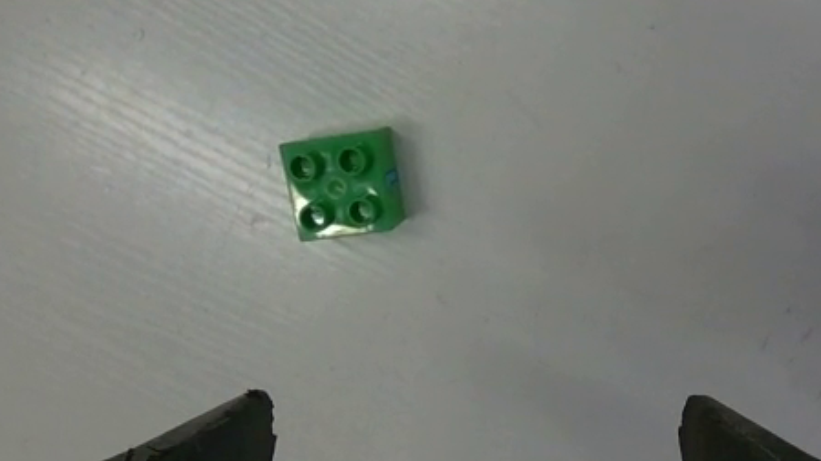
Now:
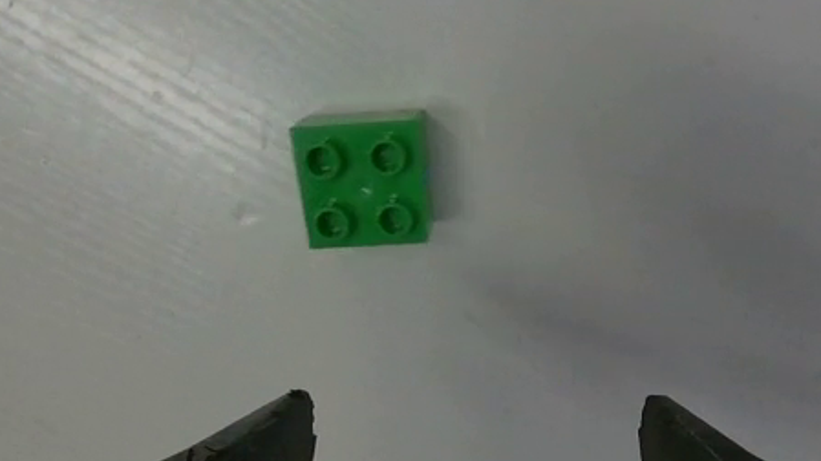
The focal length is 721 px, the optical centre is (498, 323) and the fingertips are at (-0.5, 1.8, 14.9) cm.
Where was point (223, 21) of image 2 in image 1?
[234, 70]
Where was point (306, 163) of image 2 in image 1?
[290, 170]
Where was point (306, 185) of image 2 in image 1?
[292, 188]
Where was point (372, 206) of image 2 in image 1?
[343, 201]
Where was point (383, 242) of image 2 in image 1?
[355, 230]
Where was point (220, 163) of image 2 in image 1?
[237, 183]
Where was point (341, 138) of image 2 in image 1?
[316, 149]
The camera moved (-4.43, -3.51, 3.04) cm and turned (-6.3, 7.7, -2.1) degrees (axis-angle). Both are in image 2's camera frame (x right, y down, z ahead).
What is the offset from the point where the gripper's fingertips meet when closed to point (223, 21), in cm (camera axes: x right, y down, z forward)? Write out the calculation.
Match in image 1: (234, 70)
Lens distortion: small
With the camera's turn undone = (234, 70) rotated by (6.3, -7.7, 2.1) degrees = (113, -55)
Shift in x = 113 - 223 = -110 px
Pixels from centre = 113 - 498 = -385 px
Depth = (focal length · move right - pixels from centre · move ahead) / shift = (721 · (-4.43) - (-385) · 3.04) / (-110) = (-3194.03 - (-1170.4)) / (-110) = -2023.63 / (-110) = 18.4 cm
Right of the camera = (x - centre x) · depth / focal length = (223 - 498) · 18.4 / 721 = -7.0 cm
Down from the camera = (y - centre y) · depth / focal length = (21 - 323) · 18.4 / 721 = -7.7 cm
From the fingertips = (right, down, depth) - fingertips = (-7.0, -7.7, 18.4) - (-0.5, 1.8, 14.9) = (-6.5, -9.5, 3.5) cm
Between the fingers? no
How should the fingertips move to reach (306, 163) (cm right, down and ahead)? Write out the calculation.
Match in image 1: (290, 170)
Lens distortion: small
With the camera's turn undone = (290, 170) rotated by (6.3, -7.7, 2.1) degrees = (179, 64)
Shift in x = 179 - 306 = -127 px
Pixels from centre = 179 - 498 = -319 px
Depth = (focal length · move right - pixels from centre · move ahead) / shift = (721 · (-4.43) - (-319) · 3.04) / (-127) = (-3194.03 - (-969.76)) / (-127) = -2224.27 / (-127) = 17.5 cm
Right of the camera = (x - centre x) · depth / focal length = (306 - 498) · 17.5 / 721 = -4.7 cm
Down from the camera = (y - centre y) · depth / focal length = (163 - 323) · 17.5 / 721 = -3.9 cm
From the fingertips = (right, down, depth) - fingertips = (-4.7, -3.9, 17.5) - (-0.5, 1.8, 14.9) = (-4.2, -5.7, 2.6) cm
Between the fingers? no
